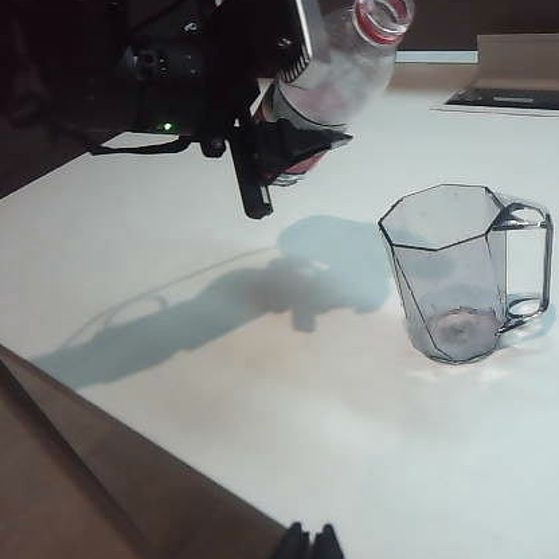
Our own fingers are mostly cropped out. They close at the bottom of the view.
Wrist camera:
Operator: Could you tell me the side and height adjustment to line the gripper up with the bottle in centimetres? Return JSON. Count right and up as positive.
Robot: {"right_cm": 0.0, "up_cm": 3.4}
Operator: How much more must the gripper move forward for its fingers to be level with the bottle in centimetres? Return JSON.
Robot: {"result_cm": 33.0}
